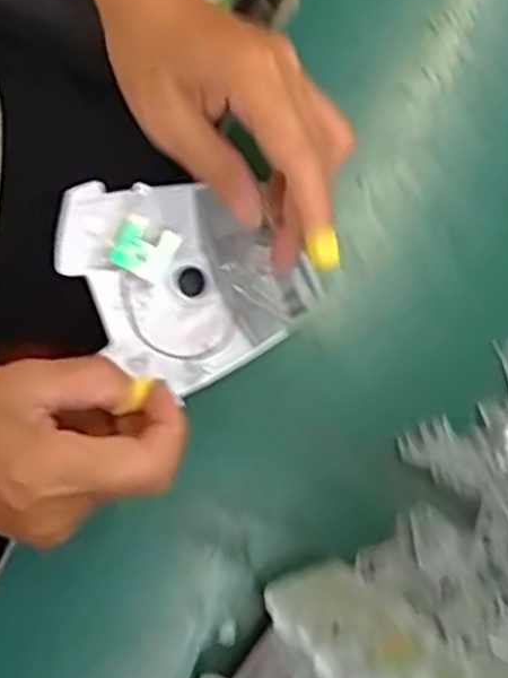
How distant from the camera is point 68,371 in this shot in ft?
1.074

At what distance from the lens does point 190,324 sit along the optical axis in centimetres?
38.0

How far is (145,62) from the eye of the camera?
327mm

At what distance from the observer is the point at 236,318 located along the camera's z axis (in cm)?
37.8

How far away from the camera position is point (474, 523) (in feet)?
1.282

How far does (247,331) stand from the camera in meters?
0.376

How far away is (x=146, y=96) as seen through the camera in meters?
0.333

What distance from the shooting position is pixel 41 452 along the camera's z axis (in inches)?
11.66
